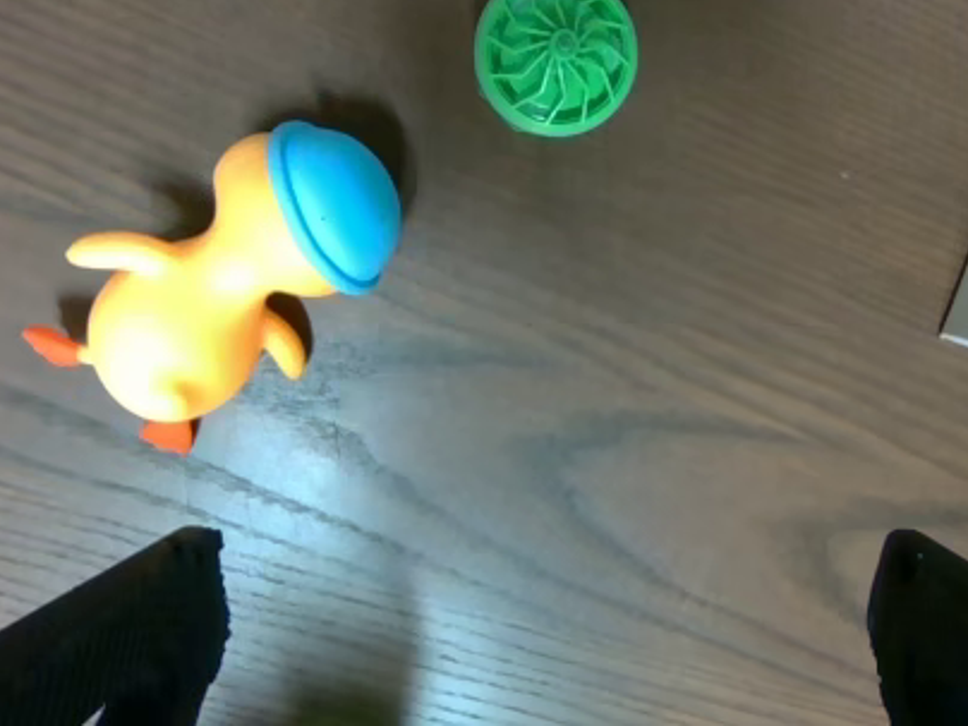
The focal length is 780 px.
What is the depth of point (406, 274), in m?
0.268
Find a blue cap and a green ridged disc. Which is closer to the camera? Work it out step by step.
Blue cap: at (336, 207), depth ≈ 21.6 cm
Green ridged disc: at (557, 46), depth ≈ 23.8 cm
Compare the depths: 21.6 < 23.8
Closer to the camera: blue cap
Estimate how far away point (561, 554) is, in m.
0.289
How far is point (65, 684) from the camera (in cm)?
6.9
